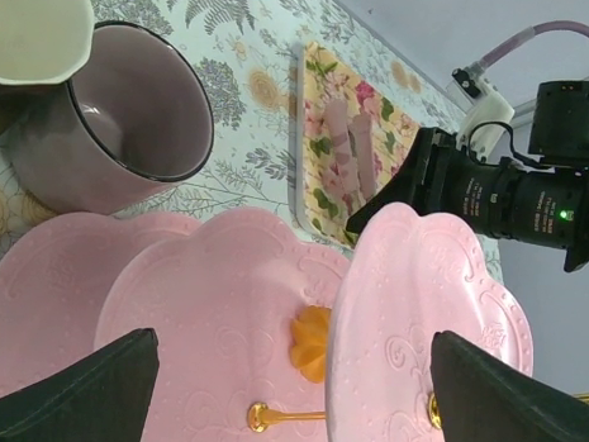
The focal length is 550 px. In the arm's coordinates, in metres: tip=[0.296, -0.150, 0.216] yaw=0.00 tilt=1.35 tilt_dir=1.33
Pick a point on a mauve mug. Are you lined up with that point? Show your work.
Mauve mug: at (89, 169)
Where the gripper would land if it went straight down: (7, 405)
Error right in the picture ~ -0.005 m (measured parallel to the ground, though from here the point appears right of the landing spot)
Error up in the picture ~ 0.111 m
Picture right, in the arm's axes = (cos(yaw), sin(yaw)) = (cos(0.00), sin(0.00)) = (1.000, 0.000)
Picture up, in the arm's axes = (-sin(yaw), cos(yaw)) = (0.000, 1.000)
Move = error right * picture right + error up * picture up = -0.005 * (1.000, 0.000) + 0.111 * (0.000, 1.000) = (-0.005, 0.111) m
Target = tip + move = (0.296, -0.150) + (-0.005, 0.111) = (0.291, -0.039) m
Distance to move = sqrt((-0.005)**2 + 0.111**2) = 0.111 m
Lined up (within 0.02 m)? 0.111 >= 0.02, so no
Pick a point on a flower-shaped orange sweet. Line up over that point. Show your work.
Flower-shaped orange sweet: at (313, 321)
Where the gripper would land if it went straight down: (7, 405)
Error right in the picture ~ 0.107 m
Error up in the picture ~ 0.045 m
Picture right, in the arm's axes = (cos(yaw), sin(yaw)) = (cos(0.00), sin(0.00)) = (1.000, 0.000)
Picture up, in the arm's axes = (-sin(yaw), cos(yaw)) = (0.000, 1.000)
Move = error right * picture right + error up * picture up = 0.107 * (1.000, 0.000) + 0.045 * (0.000, 1.000) = (0.107, 0.045) m
Target = tip + move = (0.296, -0.150) + (0.107, 0.045) = (0.403, -0.105) m
Distance to move = sqrt(0.107**2 + 0.045**2) = 0.116 m
Lined up already (within 0.02 m)? 0.116 >= 0.02, so no
